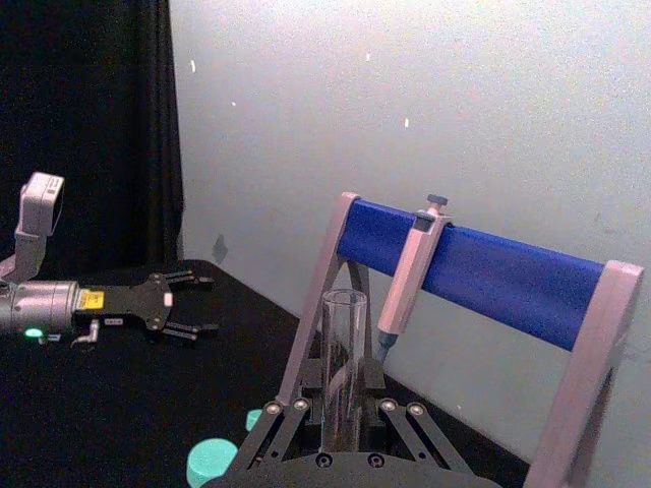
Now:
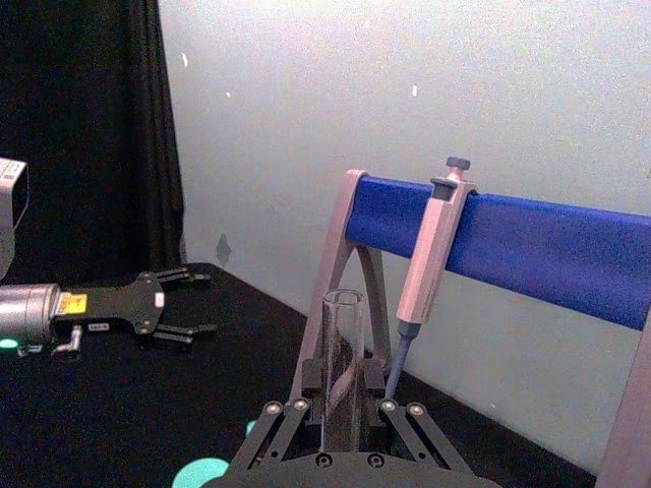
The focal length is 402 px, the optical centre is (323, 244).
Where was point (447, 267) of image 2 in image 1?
[422, 287]
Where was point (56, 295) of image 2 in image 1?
[76, 291]
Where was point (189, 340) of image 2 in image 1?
[194, 337]
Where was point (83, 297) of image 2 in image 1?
[101, 294]
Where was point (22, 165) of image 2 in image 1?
[61, 180]
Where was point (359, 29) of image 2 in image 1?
[359, 61]
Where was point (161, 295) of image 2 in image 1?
[169, 295]
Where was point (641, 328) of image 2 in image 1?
[571, 349]
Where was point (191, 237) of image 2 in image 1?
[189, 235]
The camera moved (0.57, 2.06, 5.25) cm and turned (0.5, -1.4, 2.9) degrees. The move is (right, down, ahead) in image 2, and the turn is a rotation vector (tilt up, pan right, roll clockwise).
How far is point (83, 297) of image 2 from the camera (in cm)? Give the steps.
Same point in image 1: (101, 294)
Lens distortion: small
Corrected for the turn = (101, 294) rotated by (-0.5, 1.4, -2.9) degrees = (116, 308)
Disparity in x = 116 - 83 = 33 px
Pixels from centre = 116 - 323 = -207 px
Depth = (focal length * move right - pixels from centre * move ahead) / disparity = (402 * 0.57 - (-207) * 5.25) / 33 = (229.14 - (-1086.75)) / 33 = 1315.89 / 33 = 39.9 cm
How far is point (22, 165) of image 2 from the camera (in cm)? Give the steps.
Same point in image 1: (61, 180)
Lens distortion: small
Corrected for the turn = (61, 180) rotated by (-0.5, 1.4, -2.9) degrees = (72, 197)
Disparity in x = 72 - 22 = 50 px
Pixels from centre = 72 - 323 = -251 px
Depth = (focal length * move right - pixels from centre * move ahead) / disparity = (402 * 0.57 - (-251) * 5.25) / 50 = (229.14 - (-1317.75)) / 50 = 1546.89 / 50 = 30.9 cm
